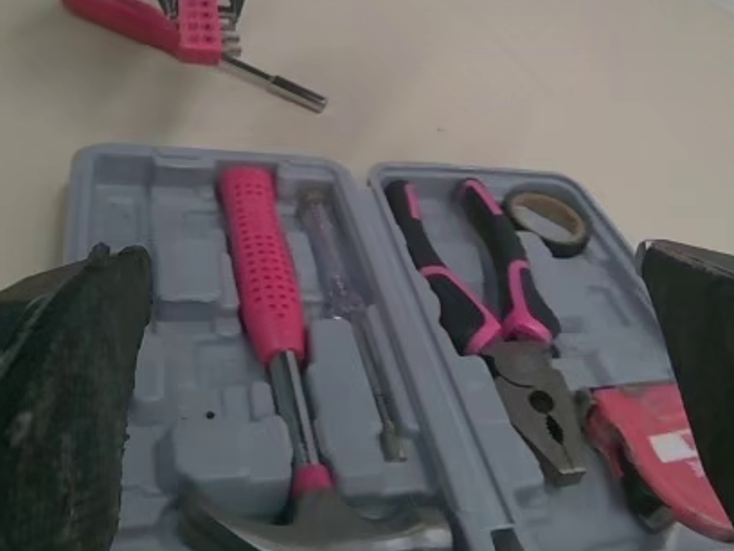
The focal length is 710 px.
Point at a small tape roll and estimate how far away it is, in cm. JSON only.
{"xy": [528, 207], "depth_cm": 35.4}
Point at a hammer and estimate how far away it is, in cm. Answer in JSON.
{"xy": [328, 550], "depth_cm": 18.5}
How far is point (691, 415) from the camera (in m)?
0.087
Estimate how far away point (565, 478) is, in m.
0.226
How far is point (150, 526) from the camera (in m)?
0.189
